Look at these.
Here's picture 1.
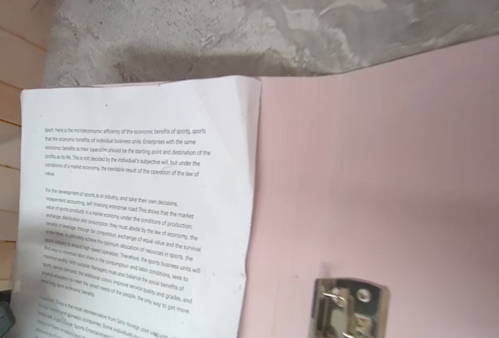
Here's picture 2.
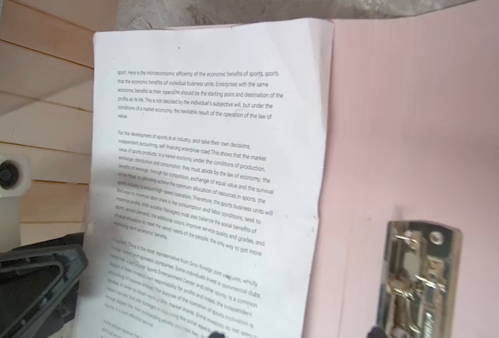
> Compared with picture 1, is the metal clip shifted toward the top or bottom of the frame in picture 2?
Top
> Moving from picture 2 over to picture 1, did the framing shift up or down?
Up
